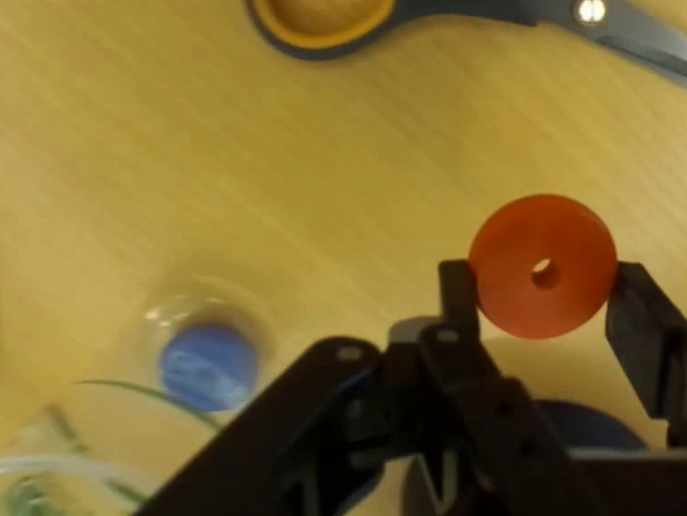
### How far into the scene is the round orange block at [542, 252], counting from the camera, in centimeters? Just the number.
16.0

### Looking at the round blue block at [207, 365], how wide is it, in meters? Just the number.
0.038

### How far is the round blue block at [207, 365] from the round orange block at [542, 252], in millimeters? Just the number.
153

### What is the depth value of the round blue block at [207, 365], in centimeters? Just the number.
25.3

